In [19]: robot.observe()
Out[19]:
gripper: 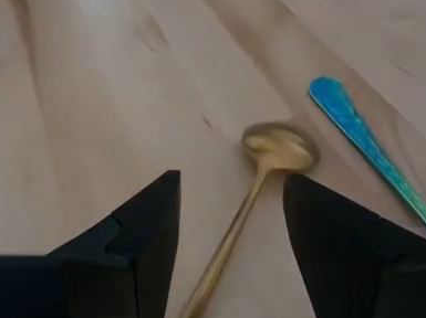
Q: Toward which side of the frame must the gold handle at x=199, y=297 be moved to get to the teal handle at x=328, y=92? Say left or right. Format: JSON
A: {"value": "right"}
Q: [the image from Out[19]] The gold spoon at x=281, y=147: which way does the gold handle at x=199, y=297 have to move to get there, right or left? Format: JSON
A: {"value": "right"}
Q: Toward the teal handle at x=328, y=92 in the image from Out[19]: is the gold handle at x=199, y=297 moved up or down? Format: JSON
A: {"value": "up"}
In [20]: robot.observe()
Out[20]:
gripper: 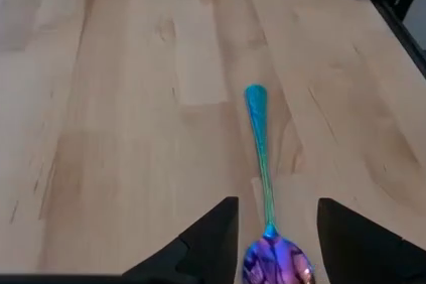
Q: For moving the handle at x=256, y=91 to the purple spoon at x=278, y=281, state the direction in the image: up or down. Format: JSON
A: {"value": "down"}
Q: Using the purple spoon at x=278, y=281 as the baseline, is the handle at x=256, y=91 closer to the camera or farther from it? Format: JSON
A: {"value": "farther"}
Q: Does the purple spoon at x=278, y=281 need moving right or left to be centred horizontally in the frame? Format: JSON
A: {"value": "left"}
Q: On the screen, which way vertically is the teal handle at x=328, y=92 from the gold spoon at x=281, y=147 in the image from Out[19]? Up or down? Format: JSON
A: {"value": "up"}
